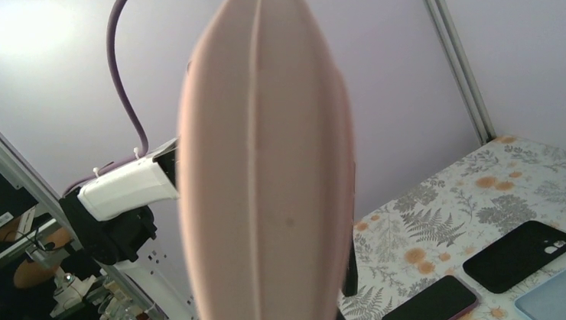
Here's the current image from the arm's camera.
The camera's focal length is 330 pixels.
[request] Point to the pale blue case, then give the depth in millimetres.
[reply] (556, 299), 462 millimeters
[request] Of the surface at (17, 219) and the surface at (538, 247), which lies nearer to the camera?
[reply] The surface at (538, 247).
